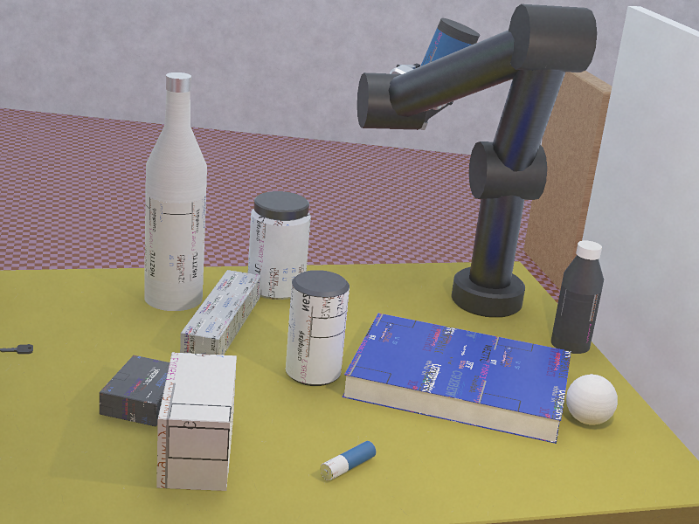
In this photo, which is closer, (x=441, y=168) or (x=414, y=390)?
(x=414, y=390)

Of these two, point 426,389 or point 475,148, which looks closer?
point 426,389

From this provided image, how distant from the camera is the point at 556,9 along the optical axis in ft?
4.011

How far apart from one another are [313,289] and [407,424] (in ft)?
0.599

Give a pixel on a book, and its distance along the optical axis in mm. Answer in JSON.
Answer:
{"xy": [460, 376], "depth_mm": 1213}

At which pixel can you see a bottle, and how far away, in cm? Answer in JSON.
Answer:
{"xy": [578, 300], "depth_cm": 132.5}

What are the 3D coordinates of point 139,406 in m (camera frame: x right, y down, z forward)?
(-0.222, 0.153, 1.113)

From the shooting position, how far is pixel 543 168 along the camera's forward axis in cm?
136.1

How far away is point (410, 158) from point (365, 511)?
11.652 feet

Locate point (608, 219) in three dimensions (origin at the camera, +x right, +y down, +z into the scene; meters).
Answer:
(0.383, -0.063, 1.555)

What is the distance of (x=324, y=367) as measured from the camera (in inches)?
47.69

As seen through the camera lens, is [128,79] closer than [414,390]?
No

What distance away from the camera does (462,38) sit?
1658mm

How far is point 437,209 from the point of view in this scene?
3.969 m

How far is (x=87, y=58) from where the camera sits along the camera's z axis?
14.836 ft

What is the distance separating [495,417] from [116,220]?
262.9 cm

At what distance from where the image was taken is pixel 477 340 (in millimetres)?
1299

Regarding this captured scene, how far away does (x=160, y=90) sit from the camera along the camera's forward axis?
456.5 centimetres

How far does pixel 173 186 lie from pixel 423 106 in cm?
35.0
